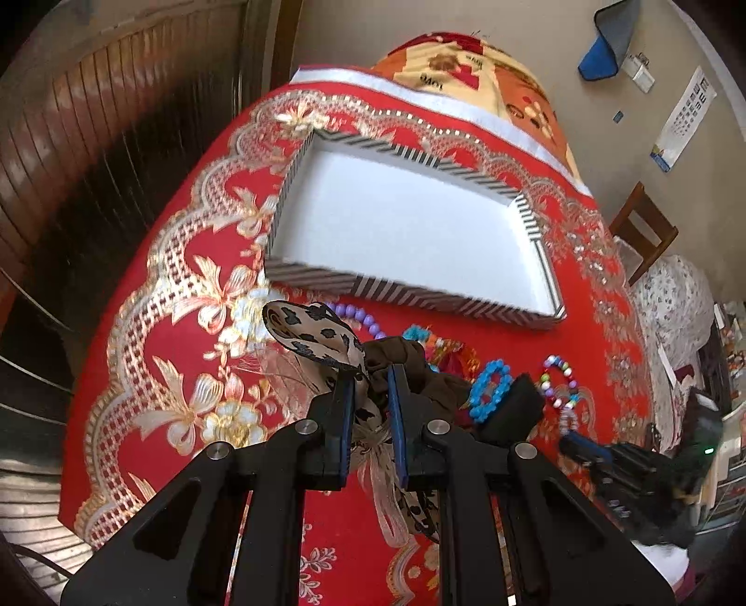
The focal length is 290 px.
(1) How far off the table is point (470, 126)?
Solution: Measured up from the table, point (470, 126) is at 1.9 in.
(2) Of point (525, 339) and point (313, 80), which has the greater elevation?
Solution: The one that's higher is point (313, 80).
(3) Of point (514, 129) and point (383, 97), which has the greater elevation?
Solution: Of point (514, 129) and point (383, 97), point (514, 129) is higher.
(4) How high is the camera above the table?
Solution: The lens's height over the table is 8.9 in.
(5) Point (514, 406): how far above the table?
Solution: Measured up from the table, point (514, 406) is at 0.9 in.
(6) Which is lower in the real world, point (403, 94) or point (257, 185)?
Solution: Of point (403, 94) and point (257, 185), point (257, 185) is lower.
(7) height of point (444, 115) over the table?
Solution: Measured up from the table, point (444, 115) is at 1.9 in.
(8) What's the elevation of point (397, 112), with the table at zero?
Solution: Measured up from the table, point (397, 112) is at 1.3 in.
